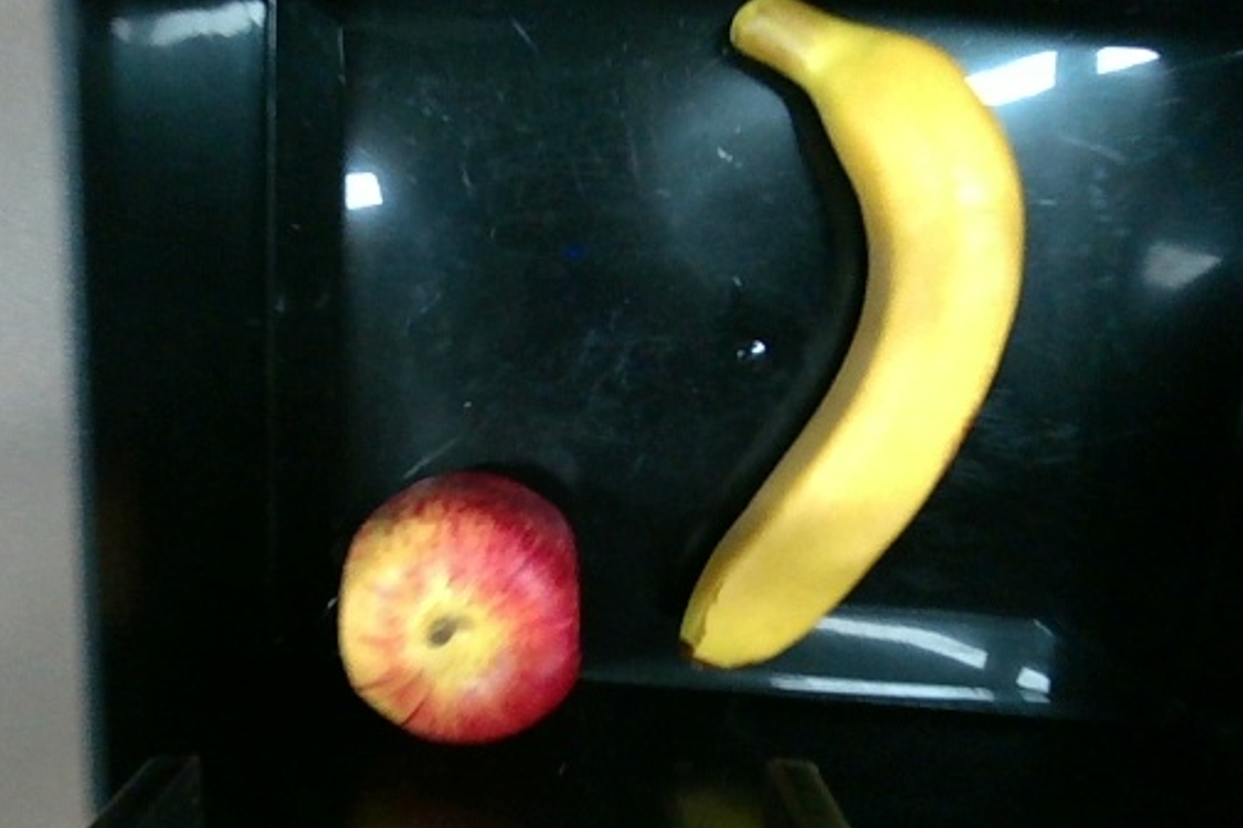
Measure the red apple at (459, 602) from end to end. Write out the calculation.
True size ≈ 7.3 cm
Opposite edges: (459, 471), (459, 742)
Apparent size = 742 - 471 = 271 px
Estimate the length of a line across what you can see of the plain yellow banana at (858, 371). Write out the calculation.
True size ≈ 15.4 cm
Opposite edges: (840, 602), (886, 30)
Apparent size = √((886 - 840)² + (602 - 30)²) = 574 px
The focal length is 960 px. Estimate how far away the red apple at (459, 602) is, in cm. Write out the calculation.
Depth = focal length · true size / apparent size = 960 · 7.3 / 271 = 25.9 cm
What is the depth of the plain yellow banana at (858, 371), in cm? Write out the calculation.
Depth = focal length · true size / apparent size = 960 · 15.4 / 574 = 25.8 cm
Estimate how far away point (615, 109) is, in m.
0.28
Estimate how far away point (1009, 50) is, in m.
0.27
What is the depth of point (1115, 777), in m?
0.28
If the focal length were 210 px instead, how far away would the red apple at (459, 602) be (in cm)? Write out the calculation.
Depth = focal length · true size / apparent size = 210 · 7.3 / 271 = 5.7 cm
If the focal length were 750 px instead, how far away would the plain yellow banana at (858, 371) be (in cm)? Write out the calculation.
Depth = focal length · true size / apparent size = 750 · 15.4 / 574 = 20.1 cm
